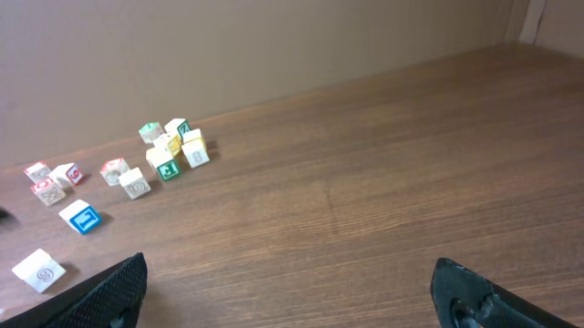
<question>Would the blue-edged cube seen at (79, 214) appear on the right or left if this photo were shown unmirrored?
1) left
2) right</question>
<answer>1</answer>
<question>Which way should the blue-edged cube seen at (79, 214) be pushed to move it toward the middle of the photo, right or left?
1) left
2) right</question>
<answer>2</answer>
<question>A caption banner slides in from one edge of the photo. From which edge, top or bottom, must it come to cover the pale wooden cube seen at (39, 270) before the blue-edged cube seen at (79, 214)?
1) bottom
2) top</question>
<answer>1</answer>
